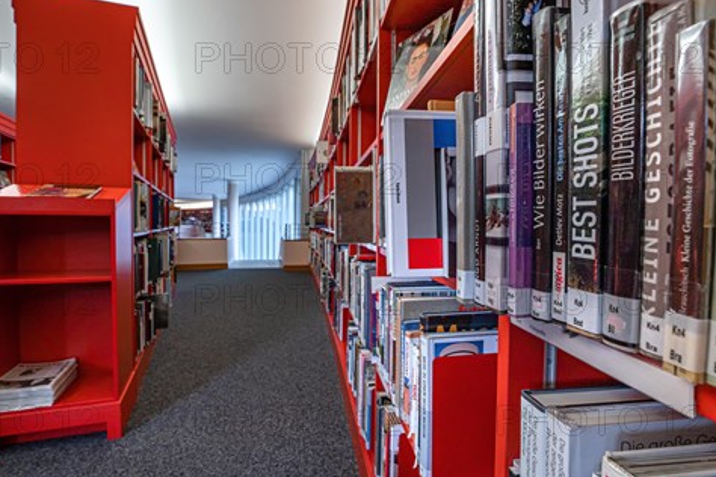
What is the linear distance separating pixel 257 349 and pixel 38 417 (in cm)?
145

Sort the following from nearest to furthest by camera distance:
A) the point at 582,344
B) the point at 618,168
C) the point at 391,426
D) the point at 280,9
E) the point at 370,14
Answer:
the point at 618,168, the point at 582,344, the point at 391,426, the point at 370,14, the point at 280,9

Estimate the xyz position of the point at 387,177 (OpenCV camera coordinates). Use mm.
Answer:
(60, -130, 759)

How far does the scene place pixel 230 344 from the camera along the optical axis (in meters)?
3.01

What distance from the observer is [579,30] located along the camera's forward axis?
0.36 m

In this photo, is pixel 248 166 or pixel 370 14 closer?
pixel 370 14

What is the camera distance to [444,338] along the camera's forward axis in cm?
76

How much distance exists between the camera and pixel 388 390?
110cm

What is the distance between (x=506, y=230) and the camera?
1.45ft

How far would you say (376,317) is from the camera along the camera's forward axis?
52.9 inches

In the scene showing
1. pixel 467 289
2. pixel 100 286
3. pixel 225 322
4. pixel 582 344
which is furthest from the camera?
pixel 225 322

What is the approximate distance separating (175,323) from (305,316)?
4.19 ft

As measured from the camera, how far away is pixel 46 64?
1711mm

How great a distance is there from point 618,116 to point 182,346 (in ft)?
10.7

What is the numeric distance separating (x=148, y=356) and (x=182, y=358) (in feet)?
0.74

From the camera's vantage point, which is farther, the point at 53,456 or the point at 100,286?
the point at 100,286

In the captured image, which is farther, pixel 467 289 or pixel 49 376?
pixel 49 376

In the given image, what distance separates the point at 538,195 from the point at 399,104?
73cm

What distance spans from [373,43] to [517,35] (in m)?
1.05

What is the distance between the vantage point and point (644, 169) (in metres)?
0.31

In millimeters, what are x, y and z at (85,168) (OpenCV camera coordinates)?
(-1432, -370, 1827)

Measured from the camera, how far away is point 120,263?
1.76 metres

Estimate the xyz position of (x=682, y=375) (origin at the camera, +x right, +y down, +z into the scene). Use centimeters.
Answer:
(24, 10, 29)
